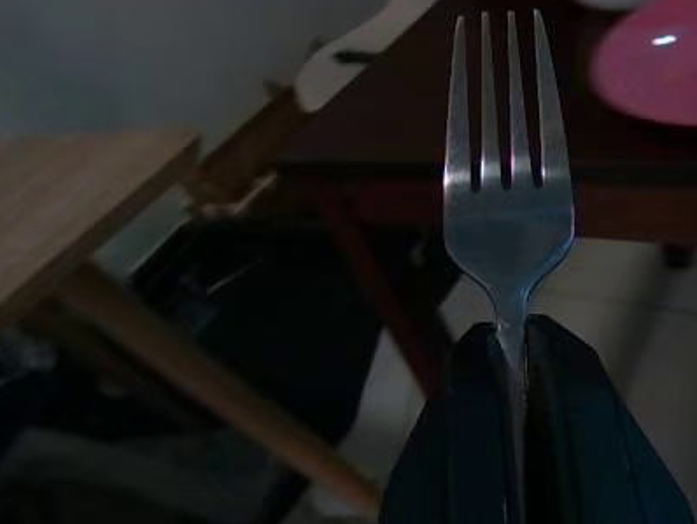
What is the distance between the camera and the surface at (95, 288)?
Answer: Roughly 666 millimetres.
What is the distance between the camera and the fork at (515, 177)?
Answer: Roughly 120 millimetres.
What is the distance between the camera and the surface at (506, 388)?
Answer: Roughly 83 millimetres.
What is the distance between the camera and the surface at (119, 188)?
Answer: Roughly 637 millimetres.
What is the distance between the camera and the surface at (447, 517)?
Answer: Roughly 68 millimetres.
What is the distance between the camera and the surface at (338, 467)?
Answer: Roughly 842 millimetres.
